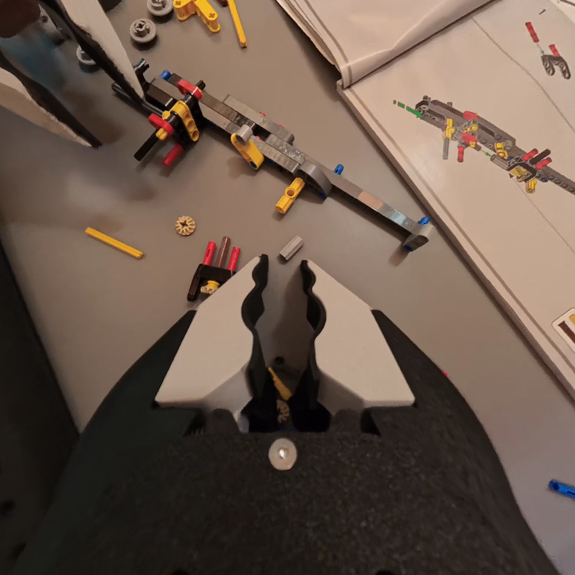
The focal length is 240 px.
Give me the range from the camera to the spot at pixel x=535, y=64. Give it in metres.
0.163
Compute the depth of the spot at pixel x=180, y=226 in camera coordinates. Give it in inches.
6.1
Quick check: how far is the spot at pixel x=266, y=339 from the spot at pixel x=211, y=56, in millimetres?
204
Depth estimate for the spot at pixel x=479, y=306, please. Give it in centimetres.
15.0
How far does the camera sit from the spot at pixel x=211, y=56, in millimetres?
174
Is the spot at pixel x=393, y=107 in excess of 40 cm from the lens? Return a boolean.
false
